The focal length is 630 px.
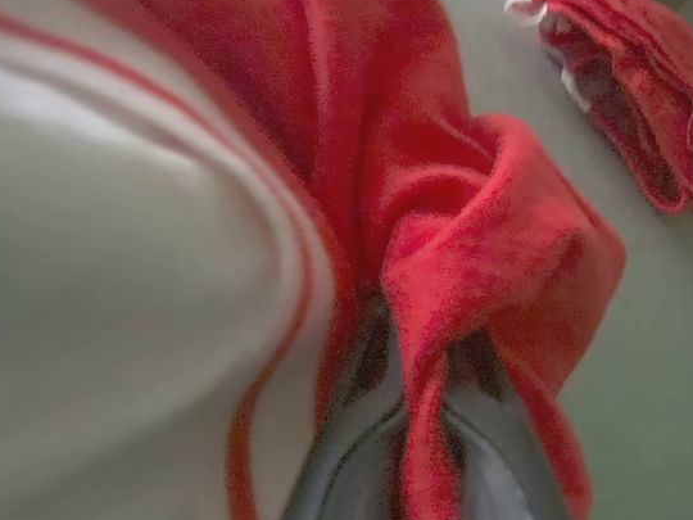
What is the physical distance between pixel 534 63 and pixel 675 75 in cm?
7.2

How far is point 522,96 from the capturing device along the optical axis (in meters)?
0.295

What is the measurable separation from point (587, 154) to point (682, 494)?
0.532 feet

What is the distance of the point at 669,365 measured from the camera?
0.257 m

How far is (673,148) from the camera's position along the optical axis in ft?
0.953

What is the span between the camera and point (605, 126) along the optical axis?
1.039 ft

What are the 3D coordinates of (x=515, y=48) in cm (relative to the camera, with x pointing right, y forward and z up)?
(8.9, 32.1, 11.1)

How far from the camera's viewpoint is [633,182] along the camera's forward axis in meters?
0.317

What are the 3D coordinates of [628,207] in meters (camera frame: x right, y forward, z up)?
(0.141, 0.301, 0.026)

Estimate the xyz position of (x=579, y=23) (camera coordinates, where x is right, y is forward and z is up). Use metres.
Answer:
(0.112, 0.290, 0.114)

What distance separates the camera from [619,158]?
321 millimetres

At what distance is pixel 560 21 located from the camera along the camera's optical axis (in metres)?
0.305

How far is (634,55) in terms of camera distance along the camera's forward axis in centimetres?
28.9

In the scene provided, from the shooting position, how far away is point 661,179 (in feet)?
1.002
